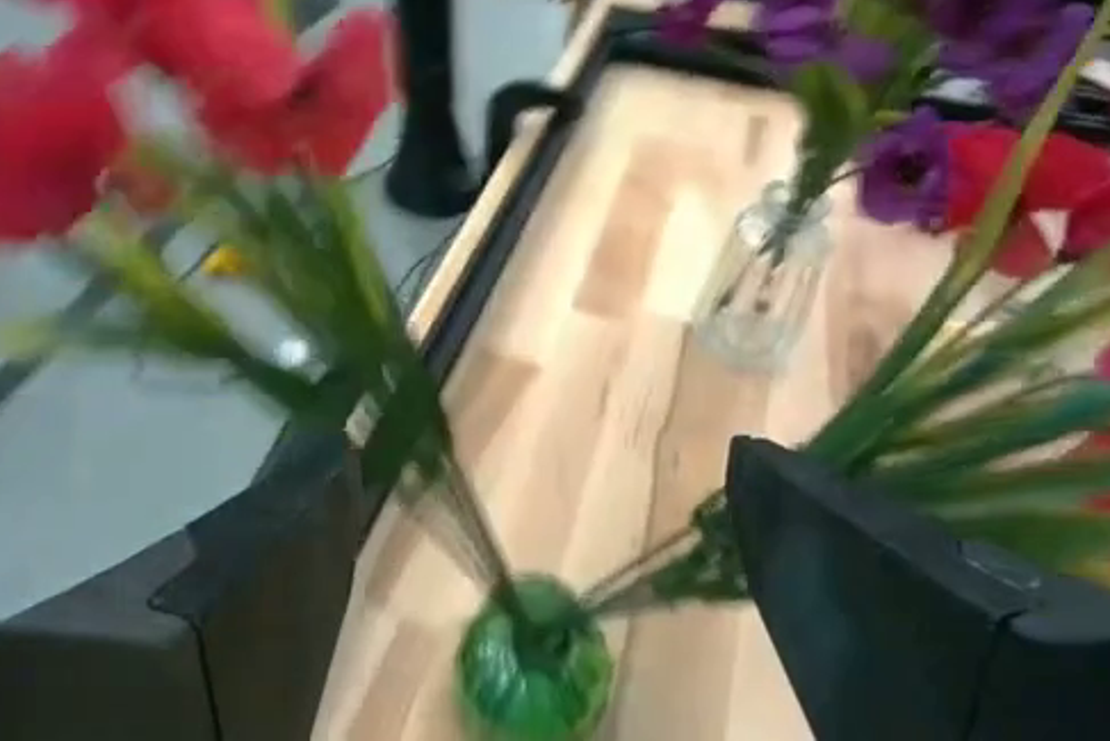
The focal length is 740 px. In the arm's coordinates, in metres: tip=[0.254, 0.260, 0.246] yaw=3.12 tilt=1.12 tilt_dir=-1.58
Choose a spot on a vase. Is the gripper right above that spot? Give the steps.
Vase: at (532, 662)
Spot straight below the gripper: below the image
Gap right in the image: about 0.002 m
Gap up in the image: about 0.044 m
Image right, in the arm's axes = (cos(yaw), sin(yaw)) = (cos(3.12), sin(3.12)) = (-1.000, 0.022)
Image up, in the arm's axes = (-sin(yaw), cos(yaw)) = (-0.022, -1.000)
Move = gap right * image right + gap up * image up = 0.002 * (-1.000, 0.022) + 0.044 * (-0.022, -1.000) = (-0.003, -0.044) m
Target = tip + move = (0.254, 0.260) + (-0.003, -0.044) = (0.251, 0.216) m
Distance to move = sqrt((-0.003)^2 + (-0.044)^2) = 0.044 m
Lined up (within 0.02 m)? 0.044 >= 0.02, so no
